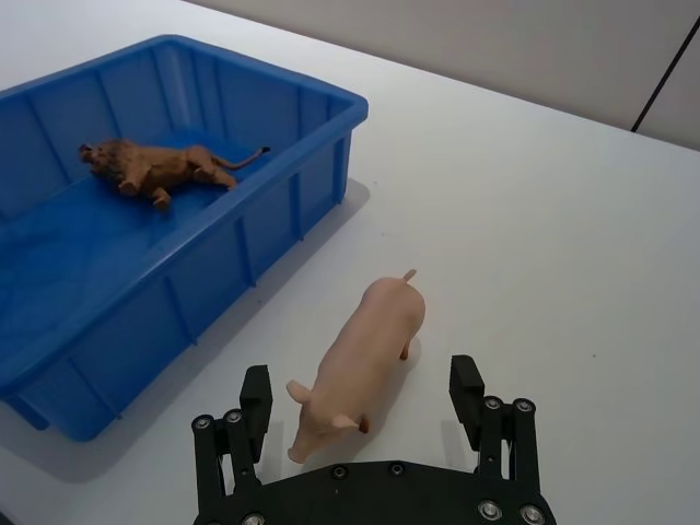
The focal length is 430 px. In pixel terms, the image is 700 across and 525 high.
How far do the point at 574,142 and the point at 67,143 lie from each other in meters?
0.412

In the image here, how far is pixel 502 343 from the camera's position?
9.35 inches

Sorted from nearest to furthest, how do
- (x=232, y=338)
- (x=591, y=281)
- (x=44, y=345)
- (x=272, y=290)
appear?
(x=44, y=345) < (x=232, y=338) < (x=272, y=290) < (x=591, y=281)

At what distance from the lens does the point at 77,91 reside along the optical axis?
27.4 cm

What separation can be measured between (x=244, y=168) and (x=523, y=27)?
314 millimetres

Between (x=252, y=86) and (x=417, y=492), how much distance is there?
0.925ft

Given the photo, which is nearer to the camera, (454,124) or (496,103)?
(454,124)

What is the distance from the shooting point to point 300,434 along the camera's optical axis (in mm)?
164

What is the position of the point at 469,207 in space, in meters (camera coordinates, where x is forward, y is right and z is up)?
(0.319, 0.090, 0.041)

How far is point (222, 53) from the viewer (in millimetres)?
305

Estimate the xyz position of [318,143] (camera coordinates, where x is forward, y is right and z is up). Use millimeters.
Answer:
(234, -16, 65)

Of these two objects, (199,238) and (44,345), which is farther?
(199,238)

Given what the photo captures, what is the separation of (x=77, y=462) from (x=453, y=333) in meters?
0.188

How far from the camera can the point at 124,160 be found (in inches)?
10.60

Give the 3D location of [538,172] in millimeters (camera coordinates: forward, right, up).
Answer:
(359, 159, 76)

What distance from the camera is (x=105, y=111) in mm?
294

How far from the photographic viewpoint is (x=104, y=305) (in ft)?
0.497

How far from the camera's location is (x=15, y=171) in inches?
10.25

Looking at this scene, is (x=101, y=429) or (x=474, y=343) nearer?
(x=101, y=429)

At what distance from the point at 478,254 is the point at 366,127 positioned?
0.170 metres

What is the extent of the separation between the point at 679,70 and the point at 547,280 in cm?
27.4

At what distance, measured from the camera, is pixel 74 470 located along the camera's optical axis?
17.7 centimetres

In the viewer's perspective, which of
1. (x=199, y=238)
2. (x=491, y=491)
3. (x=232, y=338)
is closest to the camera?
(x=491, y=491)
